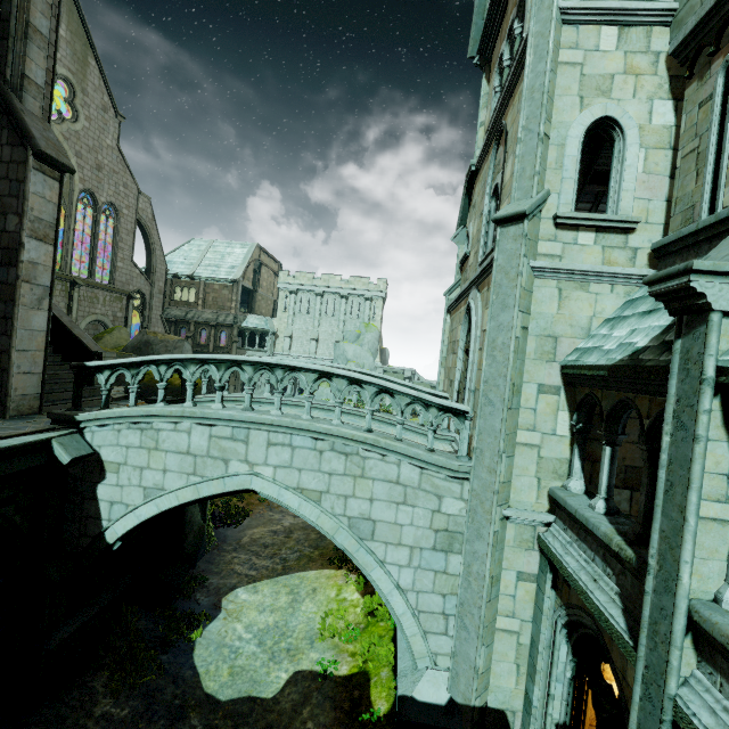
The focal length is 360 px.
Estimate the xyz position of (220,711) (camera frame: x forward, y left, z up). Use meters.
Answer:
(8.43, 3.33, -8.02)

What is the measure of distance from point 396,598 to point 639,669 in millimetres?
4492

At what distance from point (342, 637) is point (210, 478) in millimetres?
6503

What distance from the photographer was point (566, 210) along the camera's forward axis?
6.93 metres

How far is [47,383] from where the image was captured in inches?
385

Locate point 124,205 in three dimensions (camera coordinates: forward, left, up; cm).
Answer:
(3197, 2103, 1394)

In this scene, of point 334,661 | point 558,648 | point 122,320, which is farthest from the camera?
point 122,320

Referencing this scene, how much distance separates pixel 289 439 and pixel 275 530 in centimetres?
1119

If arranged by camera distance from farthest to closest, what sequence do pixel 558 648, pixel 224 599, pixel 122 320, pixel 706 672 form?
1. pixel 122 320
2. pixel 224 599
3. pixel 558 648
4. pixel 706 672

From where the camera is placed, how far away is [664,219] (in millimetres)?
6793

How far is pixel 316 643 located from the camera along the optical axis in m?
10.3

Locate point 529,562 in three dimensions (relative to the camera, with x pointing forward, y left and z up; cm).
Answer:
(705, -318, -382)

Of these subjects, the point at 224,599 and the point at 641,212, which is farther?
the point at 224,599

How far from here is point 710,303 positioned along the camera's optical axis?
349 cm

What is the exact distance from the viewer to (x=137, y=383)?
8281mm

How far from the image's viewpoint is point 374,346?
1773 inches

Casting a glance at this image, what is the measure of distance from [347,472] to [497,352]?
384cm

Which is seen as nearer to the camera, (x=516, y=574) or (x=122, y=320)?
(x=516, y=574)

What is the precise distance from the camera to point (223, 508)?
18203 millimetres

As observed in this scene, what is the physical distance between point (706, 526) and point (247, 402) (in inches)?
293

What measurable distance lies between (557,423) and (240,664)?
33.0 feet

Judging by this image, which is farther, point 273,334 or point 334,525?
point 273,334

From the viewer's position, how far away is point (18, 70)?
8.30 meters
